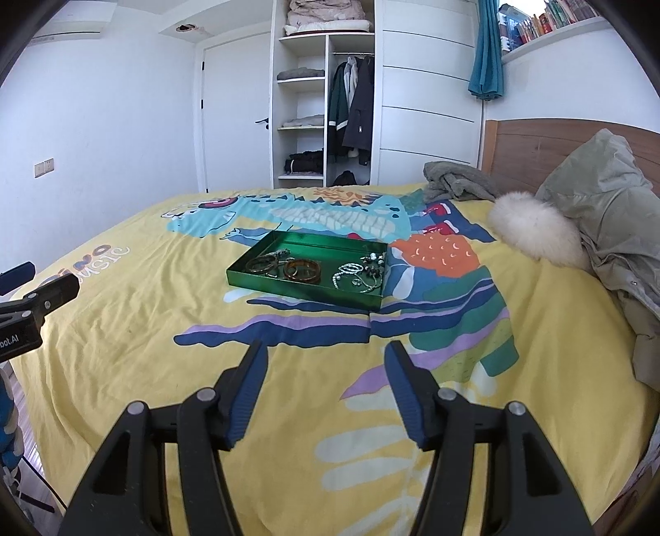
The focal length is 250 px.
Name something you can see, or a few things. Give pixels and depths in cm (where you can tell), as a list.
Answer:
- dark bangle [261,264]
- shallow rectangular green metal tray [289,289]: 44.6 cm
- amber-brown bangle [302,270]

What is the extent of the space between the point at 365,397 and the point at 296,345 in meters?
0.130

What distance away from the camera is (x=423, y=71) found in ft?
3.651

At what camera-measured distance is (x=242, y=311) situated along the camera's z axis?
1.352 feet

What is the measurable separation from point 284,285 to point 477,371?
1.105ft

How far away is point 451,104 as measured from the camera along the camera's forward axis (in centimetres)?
119.2

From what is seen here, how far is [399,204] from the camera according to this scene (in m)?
0.983

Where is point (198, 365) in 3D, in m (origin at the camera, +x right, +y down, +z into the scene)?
(-0.181, 0.124, 0.310)

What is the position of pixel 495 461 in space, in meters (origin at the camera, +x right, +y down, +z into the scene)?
(0.052, 0.056, 0.049)

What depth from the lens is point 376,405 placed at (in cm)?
26.2

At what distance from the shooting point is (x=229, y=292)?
460 millimetres

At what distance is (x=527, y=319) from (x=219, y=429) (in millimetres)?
360

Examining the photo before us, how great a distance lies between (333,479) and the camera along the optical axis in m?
0.188

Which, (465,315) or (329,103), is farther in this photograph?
(329,103)

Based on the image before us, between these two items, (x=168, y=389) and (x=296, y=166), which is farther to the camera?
(x=296, y=166)

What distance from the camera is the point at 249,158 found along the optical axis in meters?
2.185

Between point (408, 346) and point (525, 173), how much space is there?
3.249ft

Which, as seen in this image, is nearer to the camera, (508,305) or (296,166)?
(508,305)
